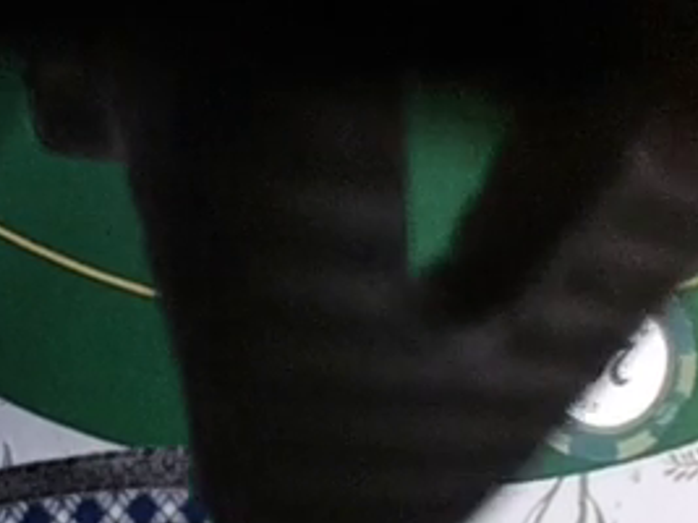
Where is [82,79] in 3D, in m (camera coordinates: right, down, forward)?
(-0.039, -0.028, 0.127)

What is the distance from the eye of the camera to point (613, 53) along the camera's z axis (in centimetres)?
4.5

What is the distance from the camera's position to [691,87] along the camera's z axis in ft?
0.142

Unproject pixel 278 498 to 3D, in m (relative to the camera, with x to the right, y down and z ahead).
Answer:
(-0.004, 0.013, 0.047)

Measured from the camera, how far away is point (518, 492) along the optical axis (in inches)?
8.13

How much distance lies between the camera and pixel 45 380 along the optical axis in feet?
0.656

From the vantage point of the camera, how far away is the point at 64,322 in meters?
0.200

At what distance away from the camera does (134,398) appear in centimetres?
20.1

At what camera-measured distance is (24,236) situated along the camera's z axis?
200 mm

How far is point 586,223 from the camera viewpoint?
4.4cm

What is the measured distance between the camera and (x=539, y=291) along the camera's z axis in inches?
1.78

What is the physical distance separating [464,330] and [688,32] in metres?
0.019

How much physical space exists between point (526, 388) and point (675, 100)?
0.68 inches

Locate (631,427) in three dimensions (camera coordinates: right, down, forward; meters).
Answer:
(0.057, 0.032, 0.172)
